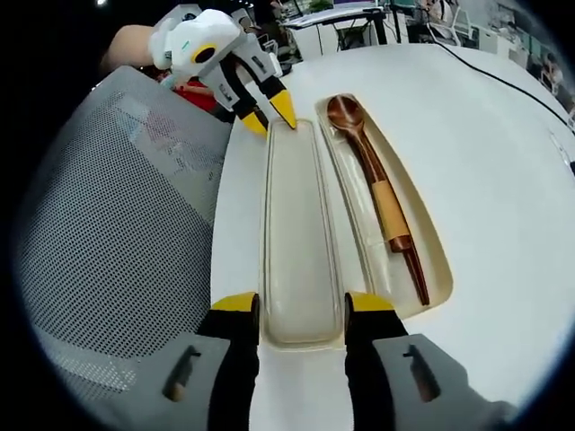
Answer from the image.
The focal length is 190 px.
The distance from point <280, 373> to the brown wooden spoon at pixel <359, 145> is 206mm.
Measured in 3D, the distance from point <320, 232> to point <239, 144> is 201mm.
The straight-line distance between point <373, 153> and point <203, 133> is 255mm.
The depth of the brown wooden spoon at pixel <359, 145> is 160mm.
